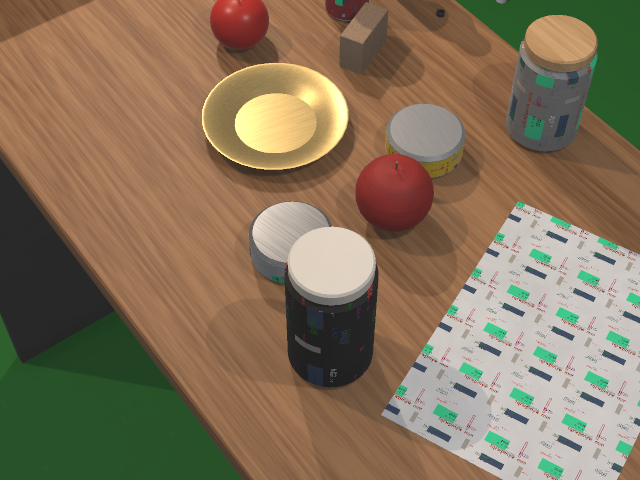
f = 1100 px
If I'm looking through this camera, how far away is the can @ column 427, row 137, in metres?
1.175 m

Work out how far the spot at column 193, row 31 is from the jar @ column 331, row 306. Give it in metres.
0.532 m

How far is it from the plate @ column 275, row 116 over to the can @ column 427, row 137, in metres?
0.178 m

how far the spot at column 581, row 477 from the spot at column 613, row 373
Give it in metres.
0.115 m

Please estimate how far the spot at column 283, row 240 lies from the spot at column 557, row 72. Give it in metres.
0.326 m

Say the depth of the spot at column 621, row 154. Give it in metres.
1.207 m

